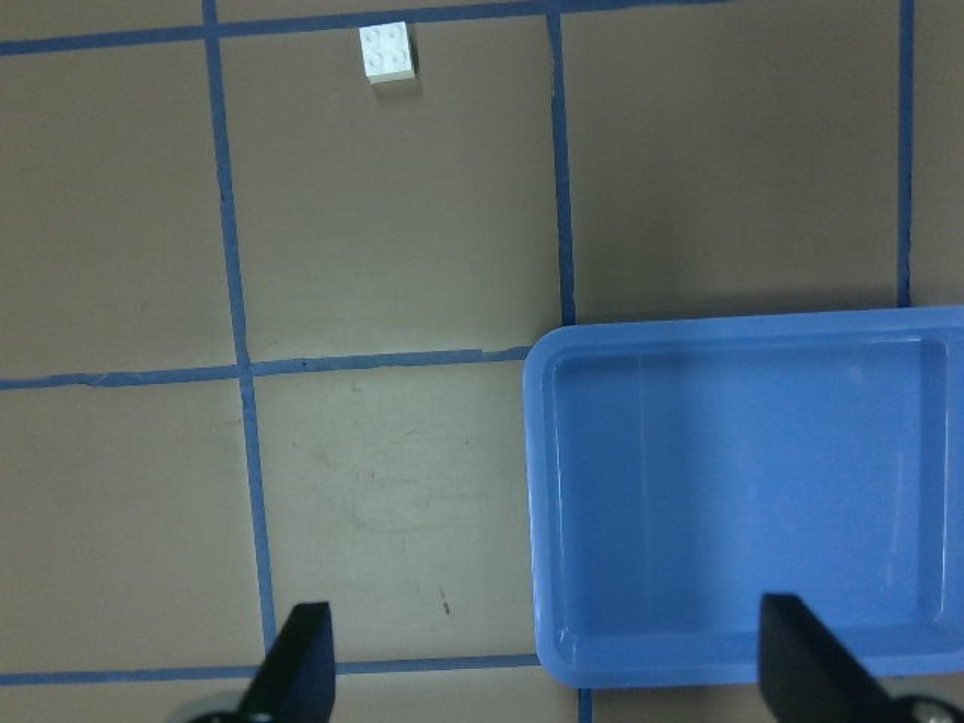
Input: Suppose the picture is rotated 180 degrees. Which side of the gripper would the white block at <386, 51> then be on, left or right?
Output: Right.
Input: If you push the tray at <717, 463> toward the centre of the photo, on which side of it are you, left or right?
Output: Right.
